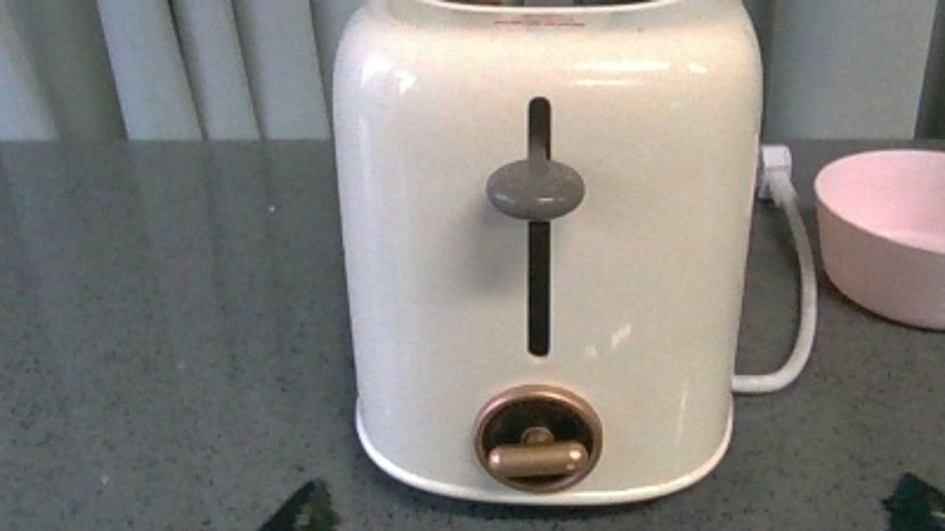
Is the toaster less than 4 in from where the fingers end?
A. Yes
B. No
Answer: B. No
